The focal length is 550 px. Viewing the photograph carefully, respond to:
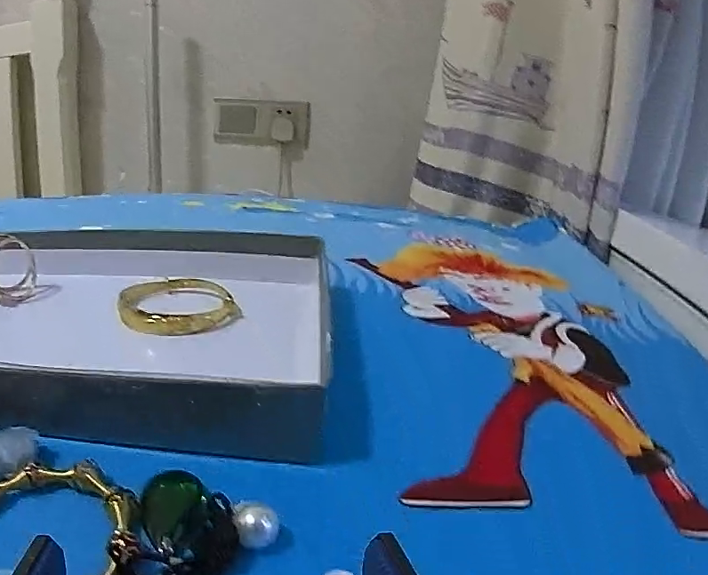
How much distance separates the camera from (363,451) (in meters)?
0.198

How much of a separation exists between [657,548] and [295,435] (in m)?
0.146

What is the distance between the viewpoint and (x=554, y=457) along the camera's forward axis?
8.39 inches

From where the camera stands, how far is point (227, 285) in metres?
0.324

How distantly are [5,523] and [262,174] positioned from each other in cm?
95.0

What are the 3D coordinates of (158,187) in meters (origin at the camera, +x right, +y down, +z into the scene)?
(-0.342, -0.192, 0.946)

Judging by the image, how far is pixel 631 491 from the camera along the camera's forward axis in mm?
199

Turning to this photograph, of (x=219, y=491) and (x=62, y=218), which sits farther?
(x=62, y=218)

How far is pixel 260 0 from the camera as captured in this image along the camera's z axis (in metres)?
0.924

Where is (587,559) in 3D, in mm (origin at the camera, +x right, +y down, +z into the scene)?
(86, 85, 160)

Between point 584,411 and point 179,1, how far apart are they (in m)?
0.981

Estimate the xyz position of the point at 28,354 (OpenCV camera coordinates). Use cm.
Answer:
(-15.4, 2.7, 22.8)

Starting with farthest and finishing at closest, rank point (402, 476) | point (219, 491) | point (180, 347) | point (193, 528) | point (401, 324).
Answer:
point (401, 324) > point (180, 347) > point (402, 476) > point (219, 491) > point (193, 528)

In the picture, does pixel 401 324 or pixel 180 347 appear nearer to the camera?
pixel 180 347

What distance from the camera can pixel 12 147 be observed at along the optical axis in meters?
0.907

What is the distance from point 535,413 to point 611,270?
32.4 centimetres

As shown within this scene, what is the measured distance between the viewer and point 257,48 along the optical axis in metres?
0.955

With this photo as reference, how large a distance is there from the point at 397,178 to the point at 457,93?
0.334 m

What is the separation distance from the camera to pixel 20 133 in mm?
916

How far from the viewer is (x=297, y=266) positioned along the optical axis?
33.3 centimetres

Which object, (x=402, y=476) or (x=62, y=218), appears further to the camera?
(x=62, y=218)

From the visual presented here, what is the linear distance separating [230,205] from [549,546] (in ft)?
1.438

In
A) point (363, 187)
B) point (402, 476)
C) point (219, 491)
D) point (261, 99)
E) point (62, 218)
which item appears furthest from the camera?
point (363, 187)
